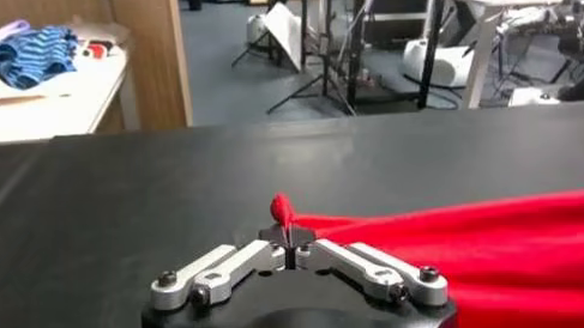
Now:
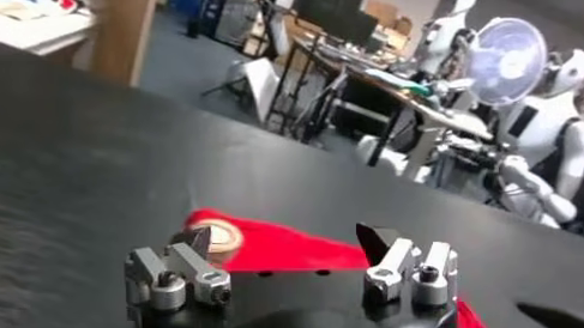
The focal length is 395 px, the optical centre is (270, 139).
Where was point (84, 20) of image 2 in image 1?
[120, 61]
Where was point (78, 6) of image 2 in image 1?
[108, 48]
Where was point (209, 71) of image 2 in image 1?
[228, 38]
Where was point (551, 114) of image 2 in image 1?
out of view
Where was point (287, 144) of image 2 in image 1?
[389, 122]
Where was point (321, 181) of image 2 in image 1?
[450, 155]
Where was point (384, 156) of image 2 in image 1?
[438, 57]
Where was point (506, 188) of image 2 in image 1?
out of view
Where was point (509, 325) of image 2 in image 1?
out of view
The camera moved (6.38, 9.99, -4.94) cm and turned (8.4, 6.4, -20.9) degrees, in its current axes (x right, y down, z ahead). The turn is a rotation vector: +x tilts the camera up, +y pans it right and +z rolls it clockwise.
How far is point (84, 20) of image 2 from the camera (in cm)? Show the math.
In image 1: (120, 61)
Lens distortion: small
With the camera's turn undone = (120, 61) rotated by (-8.4, -6.4, 20.9) degrees = (102, 60)
Disparity in y = 60 − 20 = 40 px
Pixels from centre = 60 − 139 = -79 px
Depth = (focal length × move down − pixels from centre × move ahead) / disparity = (395 × 9.99 − (-79) × (-4.94)) / 40 = (3946.05 − 390.26) / 40 = 3555.79 / 40 = 88.9 cm
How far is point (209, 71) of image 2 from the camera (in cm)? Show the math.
In image 1: (228, 38)
Lens distortion: small
With the camera's turn undone = (228, 38) rotated by (-8.4, -6.4, 20.9) degrees = (214, 80)
Disparity in y = 80 − 71 = 9 px, too small to triangulate
Depth by eye ≈ 427.5 cm
